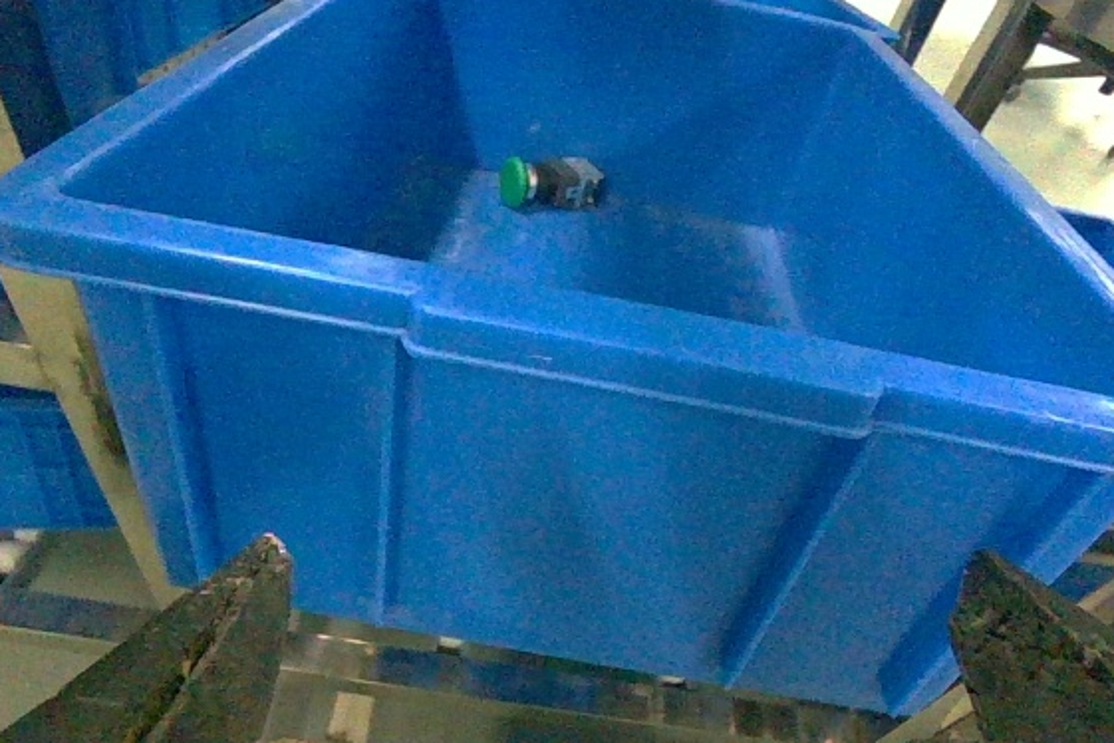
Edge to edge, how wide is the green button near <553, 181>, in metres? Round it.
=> My estimate is 0.04 m.
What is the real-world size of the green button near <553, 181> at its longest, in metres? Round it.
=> Looks like 0.08 m.
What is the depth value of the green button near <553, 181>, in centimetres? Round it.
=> Close to 61 cm.
